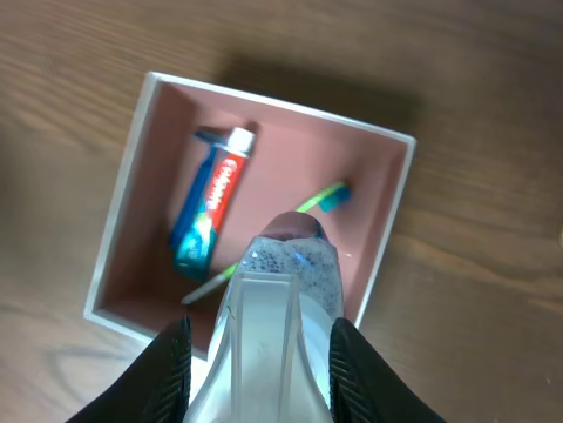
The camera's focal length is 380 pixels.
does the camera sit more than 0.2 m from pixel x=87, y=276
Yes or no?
yes

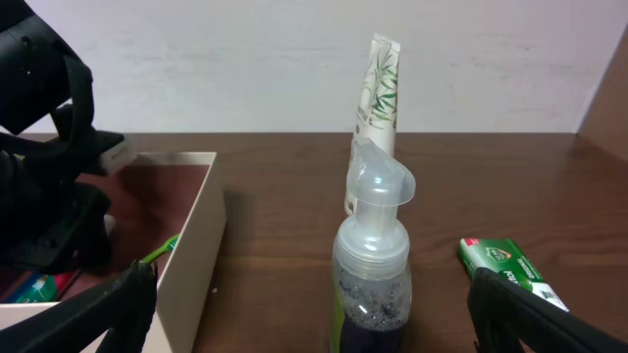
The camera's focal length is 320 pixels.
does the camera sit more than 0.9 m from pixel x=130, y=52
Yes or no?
no

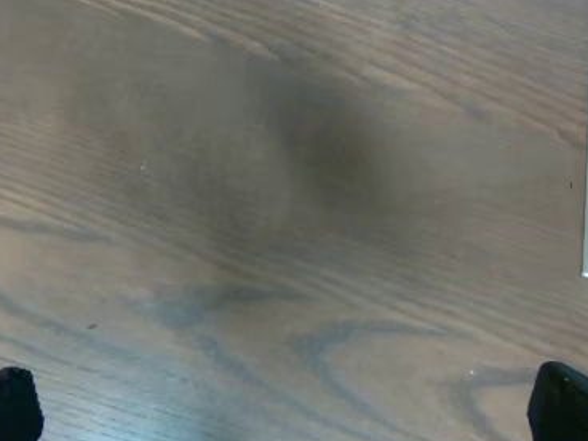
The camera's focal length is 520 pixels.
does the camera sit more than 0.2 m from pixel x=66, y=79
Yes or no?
yes

